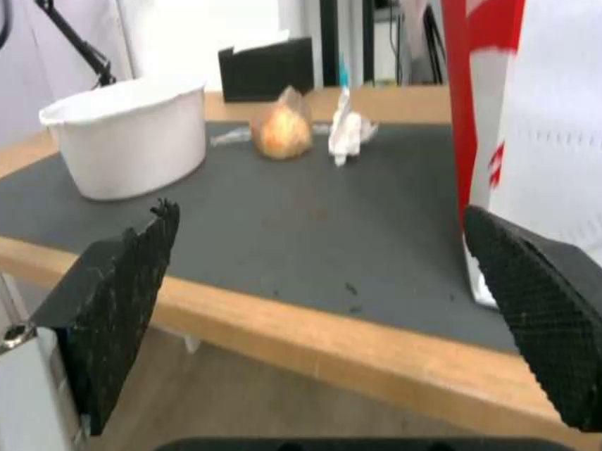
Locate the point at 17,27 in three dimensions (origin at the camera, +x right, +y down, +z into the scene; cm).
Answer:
(-98.2, -51.5, 114.3)

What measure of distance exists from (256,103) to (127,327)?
78.4 centimetres

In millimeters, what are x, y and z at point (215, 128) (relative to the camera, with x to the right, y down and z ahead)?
(-174, -150, 694)

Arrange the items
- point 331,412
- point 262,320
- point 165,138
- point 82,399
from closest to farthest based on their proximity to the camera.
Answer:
1. point 82,399
2. point 262,320
3. point 165,138
4. point 331,412

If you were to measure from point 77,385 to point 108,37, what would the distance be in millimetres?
1284

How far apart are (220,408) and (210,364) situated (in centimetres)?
18.1

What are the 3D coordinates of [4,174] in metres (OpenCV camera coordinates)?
(-0.540, -0.069, 0.605)

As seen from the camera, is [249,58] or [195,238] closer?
[195,238]

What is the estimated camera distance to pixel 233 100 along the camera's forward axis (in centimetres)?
87.4

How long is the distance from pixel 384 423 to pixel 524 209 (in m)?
0.910

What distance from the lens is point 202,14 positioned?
1.005 metres

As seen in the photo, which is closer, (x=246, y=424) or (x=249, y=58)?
(x=249, y=58)

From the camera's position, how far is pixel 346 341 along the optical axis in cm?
24.3

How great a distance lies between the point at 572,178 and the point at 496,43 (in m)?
0.076

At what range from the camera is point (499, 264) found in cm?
10.6

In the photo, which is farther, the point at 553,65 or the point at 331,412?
the point at 331,412

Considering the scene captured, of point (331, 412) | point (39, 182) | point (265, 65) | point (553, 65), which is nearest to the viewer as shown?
point (553, 65)

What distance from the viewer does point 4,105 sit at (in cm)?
113.0

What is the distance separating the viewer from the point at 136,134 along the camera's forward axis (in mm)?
423

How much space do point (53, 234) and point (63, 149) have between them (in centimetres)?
9.3

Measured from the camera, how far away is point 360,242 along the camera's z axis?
0.332 meters

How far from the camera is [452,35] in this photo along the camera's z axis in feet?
0.822

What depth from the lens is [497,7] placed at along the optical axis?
209 mm
